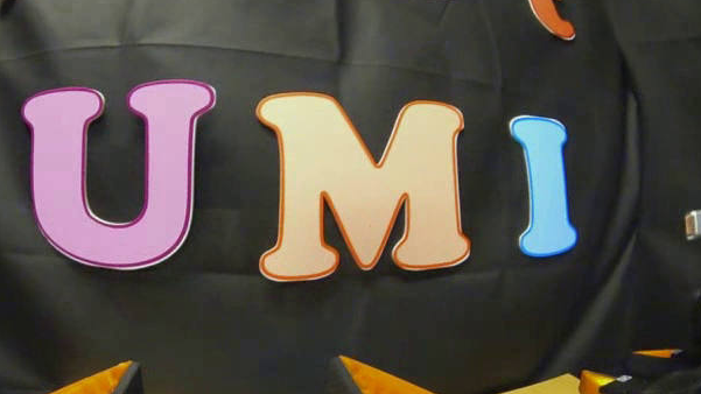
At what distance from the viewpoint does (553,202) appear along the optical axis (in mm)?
623

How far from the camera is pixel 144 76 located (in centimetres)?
47.2

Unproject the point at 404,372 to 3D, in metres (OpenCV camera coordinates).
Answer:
(0.111, 0.331, 0.570)

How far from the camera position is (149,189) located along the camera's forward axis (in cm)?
46.1

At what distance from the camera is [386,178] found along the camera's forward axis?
55.8 centimetres

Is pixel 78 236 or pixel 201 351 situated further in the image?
pixel 201 351

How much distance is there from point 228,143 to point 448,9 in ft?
1.687

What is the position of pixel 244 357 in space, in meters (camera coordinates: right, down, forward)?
(-0.149, 0.282, 0.508)

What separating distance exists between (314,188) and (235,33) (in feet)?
1.004

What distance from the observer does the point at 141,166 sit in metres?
0.465

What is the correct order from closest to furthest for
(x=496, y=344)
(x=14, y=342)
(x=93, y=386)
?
(x=93, y=386)
(x=14, y=342)
(x=496, y=344)

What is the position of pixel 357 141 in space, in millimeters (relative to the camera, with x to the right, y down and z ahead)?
(13, -93, 552)

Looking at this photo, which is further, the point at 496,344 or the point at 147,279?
the point at 496,344

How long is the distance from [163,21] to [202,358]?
2.043 ft

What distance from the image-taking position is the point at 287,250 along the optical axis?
51.3 centimetres

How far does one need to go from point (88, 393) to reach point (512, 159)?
2.195 ft

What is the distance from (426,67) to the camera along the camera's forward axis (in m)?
0.597

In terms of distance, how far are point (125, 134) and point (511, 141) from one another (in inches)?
24.99

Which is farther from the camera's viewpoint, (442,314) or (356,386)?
(442,314)

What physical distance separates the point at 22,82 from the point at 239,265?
509mm

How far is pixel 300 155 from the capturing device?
1.730 ft

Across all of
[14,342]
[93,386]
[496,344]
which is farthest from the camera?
[496,344]

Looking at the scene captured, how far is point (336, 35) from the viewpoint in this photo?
1.867 feet
